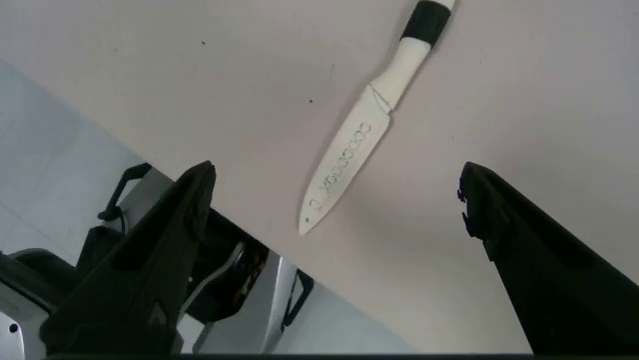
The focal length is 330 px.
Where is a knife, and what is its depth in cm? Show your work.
Location: (364, 140)
Endpoints: (355, 104), (388, 124)
Apparent size = sqrt((388 - 355)^2 + (124 - 104)^2) = 39 px
Actual size ≈ 2.7 cm
Distance = focal length * actual size / apparent size = 330 * 2.7 / 39 = 22.8 cm
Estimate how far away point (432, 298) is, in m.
0.240
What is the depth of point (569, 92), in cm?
22.3
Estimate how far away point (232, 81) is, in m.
0.243
